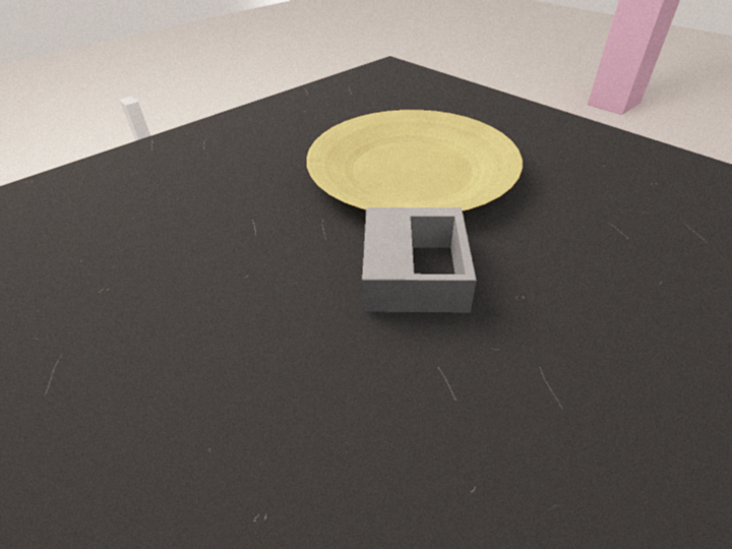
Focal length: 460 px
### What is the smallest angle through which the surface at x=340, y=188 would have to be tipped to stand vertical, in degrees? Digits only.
68

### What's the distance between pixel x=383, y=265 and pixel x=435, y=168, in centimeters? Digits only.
21

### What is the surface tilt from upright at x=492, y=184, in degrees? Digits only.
68

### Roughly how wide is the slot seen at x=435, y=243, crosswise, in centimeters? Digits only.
4

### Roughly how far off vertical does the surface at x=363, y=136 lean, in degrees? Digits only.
69

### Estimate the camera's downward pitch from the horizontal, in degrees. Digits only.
43

